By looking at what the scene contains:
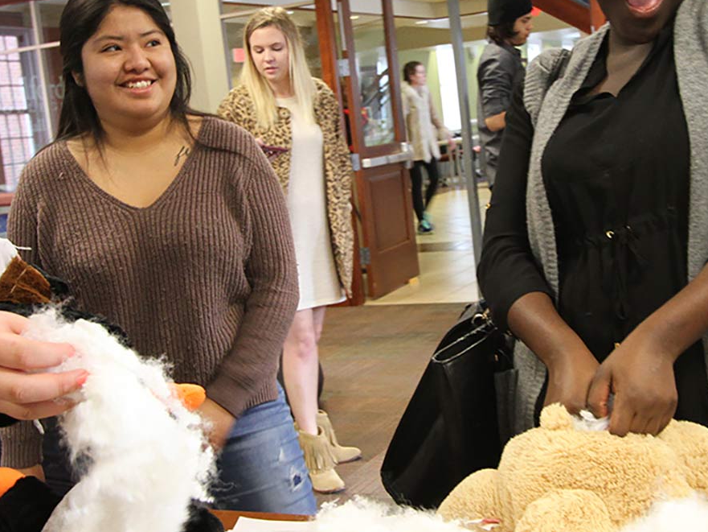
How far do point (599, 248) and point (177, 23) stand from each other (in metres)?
5.69

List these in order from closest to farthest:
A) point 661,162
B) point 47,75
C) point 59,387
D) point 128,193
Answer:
point 59,387 < point 661,162 < point 128,193 < point 47,75

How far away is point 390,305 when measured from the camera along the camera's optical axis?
267 inches

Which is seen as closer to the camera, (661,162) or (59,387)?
(59,387)

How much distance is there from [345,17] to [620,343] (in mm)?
6086

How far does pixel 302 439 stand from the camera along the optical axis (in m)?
3.46

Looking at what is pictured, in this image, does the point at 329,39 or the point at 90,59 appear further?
the point at 329,39

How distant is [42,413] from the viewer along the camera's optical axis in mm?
797

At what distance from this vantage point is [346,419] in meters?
4.33

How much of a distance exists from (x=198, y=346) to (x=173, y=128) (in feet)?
1.50

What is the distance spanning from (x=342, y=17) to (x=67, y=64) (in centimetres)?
525

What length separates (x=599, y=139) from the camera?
1.26 meters

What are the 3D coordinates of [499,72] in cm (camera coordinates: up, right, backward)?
(93, 70, -435)

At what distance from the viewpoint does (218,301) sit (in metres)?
1.79

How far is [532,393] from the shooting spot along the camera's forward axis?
1.31m

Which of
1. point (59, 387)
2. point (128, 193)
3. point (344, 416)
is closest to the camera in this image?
point (59, 387)

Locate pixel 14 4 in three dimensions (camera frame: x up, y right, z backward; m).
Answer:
(2.40, -3.09, -8.63)

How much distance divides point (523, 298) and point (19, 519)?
689 millimetres

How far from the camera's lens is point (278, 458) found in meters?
1.84

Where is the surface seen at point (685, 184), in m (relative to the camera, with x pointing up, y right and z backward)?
(0.11, 0.45, -1.21)

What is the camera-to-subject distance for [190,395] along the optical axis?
0.96 metres

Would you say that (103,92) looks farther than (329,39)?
No

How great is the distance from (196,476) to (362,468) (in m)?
2.86
